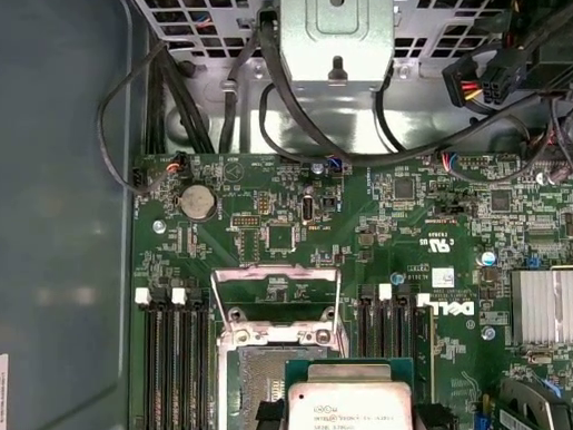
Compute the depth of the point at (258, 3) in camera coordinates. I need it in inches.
8.9 in.
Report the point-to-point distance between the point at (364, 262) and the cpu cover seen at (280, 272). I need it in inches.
2.0 in.
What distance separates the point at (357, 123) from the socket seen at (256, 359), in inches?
6.2 in.
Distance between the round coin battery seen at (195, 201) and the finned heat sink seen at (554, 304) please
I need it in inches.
8.5 in.
